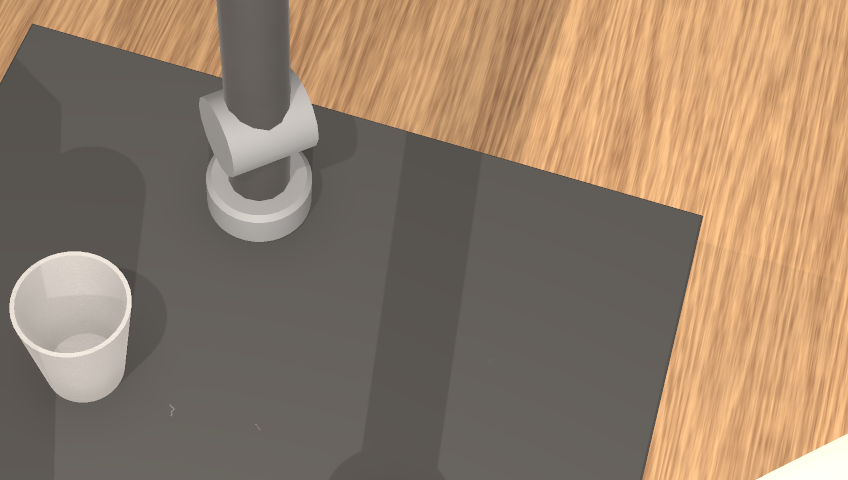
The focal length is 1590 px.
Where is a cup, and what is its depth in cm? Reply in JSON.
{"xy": [74, 321], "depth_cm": 110.3}
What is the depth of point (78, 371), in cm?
103.5
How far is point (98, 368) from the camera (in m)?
1.04
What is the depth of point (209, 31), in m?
2.29
